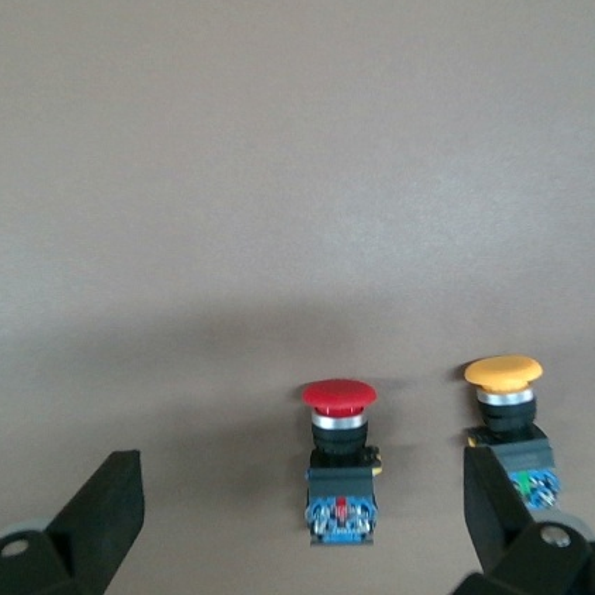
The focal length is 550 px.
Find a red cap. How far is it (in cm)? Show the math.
Location: (337, 398)
Edges: (302, 398), (375, 398)
Apparent size = 375 − 302 = 73 px
True size ≈ 3.7 cm
Distance = focal length × true size / apparent size = 550 × 3.7 / 73 = 27.9 cm
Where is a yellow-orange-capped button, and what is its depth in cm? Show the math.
Location: (502, 372)
Edges: (464, 374), (540, 374)
Apparent size = 540 − 464 = 76 px
True size ≈ 3.7 cm
Distance = focal length × true size / apparent size = 550 × 3.7 / 76 = 26.8 cm
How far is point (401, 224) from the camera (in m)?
0.303
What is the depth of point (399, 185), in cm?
30.3
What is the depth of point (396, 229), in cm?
30.3
